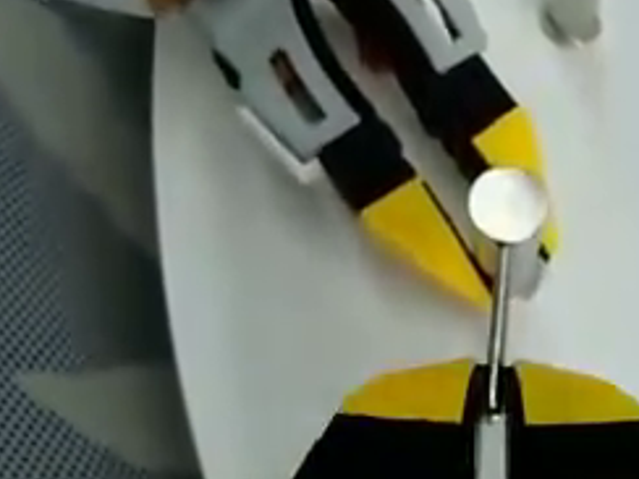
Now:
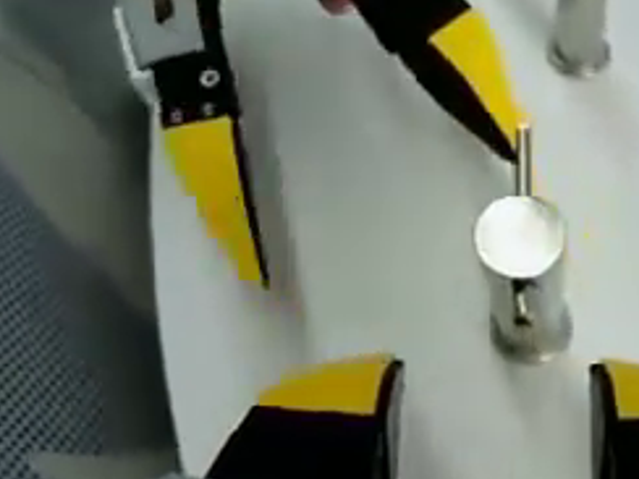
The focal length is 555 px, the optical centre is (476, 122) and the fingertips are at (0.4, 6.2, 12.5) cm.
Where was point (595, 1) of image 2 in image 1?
out of view
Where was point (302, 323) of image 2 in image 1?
[301, 251]
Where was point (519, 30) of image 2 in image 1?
out of view
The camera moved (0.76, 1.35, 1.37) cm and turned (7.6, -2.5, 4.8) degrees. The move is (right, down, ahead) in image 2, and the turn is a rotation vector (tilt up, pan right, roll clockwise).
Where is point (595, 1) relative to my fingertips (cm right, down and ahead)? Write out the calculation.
Match in image 1: out of view, so can't triangulate
Estimated depth ≈ 20.0 cm
Right of the camera ≈ 4.5 cm
Down from the camera ≈ -4.5 cm
From the fingertips = (right, down, depth) - fingertips = (4.5, -4.5, 20.0) - (0.4, 6.2, 12.5) = (4.1, -10.7, 7.5) cm
Would the fingertips close on that exact spot? no
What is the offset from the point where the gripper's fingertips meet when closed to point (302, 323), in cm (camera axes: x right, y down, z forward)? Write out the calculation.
Match in image 1: (301, 251)
Lens distortion: too large to triangulate
Estimated depth ≈ 17.2 cm
Right of the camera ≈ -5.9 cm
Down from the camera ≈ 6.8 cm
From the fingertips = (right, down, depth) - fingertips = (-5.9, 6.8, 17.2) - (0.4, 6.2, 12.5) = (-6.3, 0.6, 4.7) cm
Would the fingertips close on that exact spot? no
